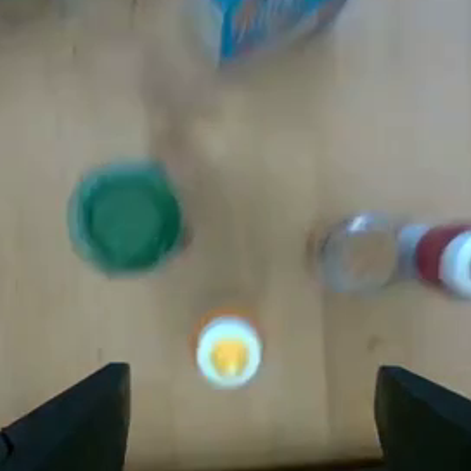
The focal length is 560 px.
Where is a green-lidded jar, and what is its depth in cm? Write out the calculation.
Position in the image: (127, 225)
Opposite edges: (70, 229), (180, 207)
Size in the image = √((180 - 70)² + (229 - 207)²) = 112 px
Real size ≈ 4.4 cm
Depth = focal length · real size / size in the image = 560 · 4.4 / 112 = 22.0 cm
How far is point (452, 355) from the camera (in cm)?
33.2
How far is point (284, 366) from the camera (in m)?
0.333
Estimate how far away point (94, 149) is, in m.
0.319
